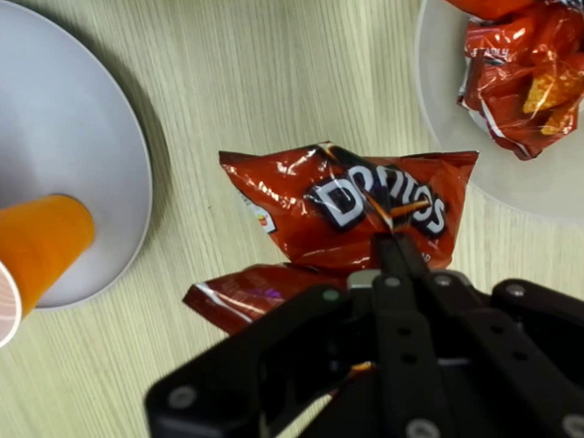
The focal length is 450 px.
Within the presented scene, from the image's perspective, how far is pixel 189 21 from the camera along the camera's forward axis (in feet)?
1.10

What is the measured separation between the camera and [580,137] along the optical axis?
1.037ft

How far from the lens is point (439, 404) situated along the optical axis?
0.07m

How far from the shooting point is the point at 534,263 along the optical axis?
13.88 inches

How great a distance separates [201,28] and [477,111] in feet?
0.69

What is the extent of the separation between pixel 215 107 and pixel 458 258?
0.23 meters

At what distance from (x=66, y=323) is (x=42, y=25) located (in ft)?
0.89

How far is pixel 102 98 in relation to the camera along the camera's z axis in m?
0.36

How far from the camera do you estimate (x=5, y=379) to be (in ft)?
1.58

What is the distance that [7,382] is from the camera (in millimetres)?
484

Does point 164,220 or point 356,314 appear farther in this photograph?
point 164,220

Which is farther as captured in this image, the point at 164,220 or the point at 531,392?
the point at 164,220

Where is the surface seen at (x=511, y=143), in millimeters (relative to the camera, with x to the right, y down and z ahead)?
(151, -52, 301)

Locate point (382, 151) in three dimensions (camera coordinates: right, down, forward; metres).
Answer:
(0.071, -0.052, 0.344)

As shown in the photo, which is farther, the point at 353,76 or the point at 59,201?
the point at 59,201

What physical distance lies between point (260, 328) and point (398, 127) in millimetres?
263

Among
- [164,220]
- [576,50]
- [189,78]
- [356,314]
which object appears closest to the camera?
[356,314]

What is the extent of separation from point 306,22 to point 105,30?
0.511ft

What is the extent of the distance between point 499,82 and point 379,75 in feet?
0.28

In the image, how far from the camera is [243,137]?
14.10 inches

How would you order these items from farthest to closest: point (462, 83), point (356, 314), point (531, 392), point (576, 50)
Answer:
point (462, 83), point (576, 50), point (356, 314), point (531, 392)

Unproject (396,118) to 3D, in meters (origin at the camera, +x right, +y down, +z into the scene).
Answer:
(0.079, -0.076, 0.334)

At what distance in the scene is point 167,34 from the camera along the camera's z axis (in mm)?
342
